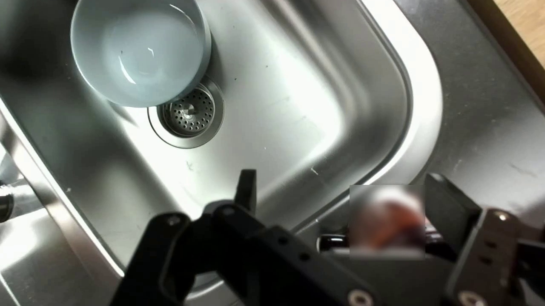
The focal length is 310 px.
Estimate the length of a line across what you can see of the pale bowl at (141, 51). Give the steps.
Actual span: about 17.4 cm
Opposite edges: (72, 53), (210, 53)
Span in pixels = 210 - 72 = 138 px
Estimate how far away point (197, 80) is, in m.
0.42
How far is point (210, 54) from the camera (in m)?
0.45
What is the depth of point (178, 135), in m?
0.47
